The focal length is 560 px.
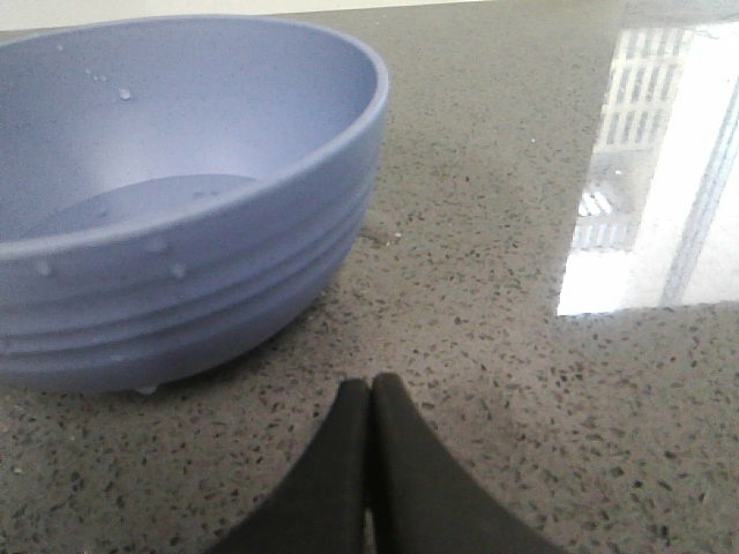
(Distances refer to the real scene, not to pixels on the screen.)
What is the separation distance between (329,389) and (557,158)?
172 millimetres

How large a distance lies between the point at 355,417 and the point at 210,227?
0.04 meters

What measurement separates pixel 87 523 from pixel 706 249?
21.5 centimetres

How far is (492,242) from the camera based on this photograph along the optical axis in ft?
0.71

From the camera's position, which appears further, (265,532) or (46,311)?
(46,311)

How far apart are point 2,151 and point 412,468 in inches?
7.37

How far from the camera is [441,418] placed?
15.3 centimetres

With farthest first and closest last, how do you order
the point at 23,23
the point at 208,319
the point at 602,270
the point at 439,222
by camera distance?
the point at 23,23 > the point at 439,222 > the point at 602,270 > the point at 208,319

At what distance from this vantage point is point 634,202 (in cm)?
23.8

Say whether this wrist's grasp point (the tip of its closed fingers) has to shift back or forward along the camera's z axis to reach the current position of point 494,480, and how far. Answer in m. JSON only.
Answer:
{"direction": "forward", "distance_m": 0.021}

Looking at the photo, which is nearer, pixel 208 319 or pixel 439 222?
pixel 208 319

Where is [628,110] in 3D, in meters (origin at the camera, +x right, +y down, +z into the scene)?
(0.140, -0.085, 0.314)

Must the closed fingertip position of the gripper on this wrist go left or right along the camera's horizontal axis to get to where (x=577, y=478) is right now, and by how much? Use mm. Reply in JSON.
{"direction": "right", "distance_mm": 49}

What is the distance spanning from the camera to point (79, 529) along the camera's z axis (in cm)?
13.2

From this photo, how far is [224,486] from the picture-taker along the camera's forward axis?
139 millimetres

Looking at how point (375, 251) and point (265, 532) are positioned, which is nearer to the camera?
point (265, 532)

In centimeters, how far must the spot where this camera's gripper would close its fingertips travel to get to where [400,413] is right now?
2.3

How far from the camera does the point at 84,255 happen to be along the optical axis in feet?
0.31

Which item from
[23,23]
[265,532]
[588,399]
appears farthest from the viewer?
[23,23]

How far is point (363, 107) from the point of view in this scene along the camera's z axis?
166 millimetres

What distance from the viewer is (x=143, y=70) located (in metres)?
0.21

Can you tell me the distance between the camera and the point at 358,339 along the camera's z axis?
17.8 cm

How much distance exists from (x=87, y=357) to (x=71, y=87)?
13.5 cm

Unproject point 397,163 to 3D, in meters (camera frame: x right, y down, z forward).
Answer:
(0.012, -0.049, 0.273)

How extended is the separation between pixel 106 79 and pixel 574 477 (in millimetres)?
204

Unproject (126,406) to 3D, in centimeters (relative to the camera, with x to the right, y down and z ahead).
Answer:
(-6.9, 4.0, 16.0)

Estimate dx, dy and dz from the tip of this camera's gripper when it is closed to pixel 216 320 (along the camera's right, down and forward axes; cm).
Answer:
(-3.5, -2.0, 0.6)
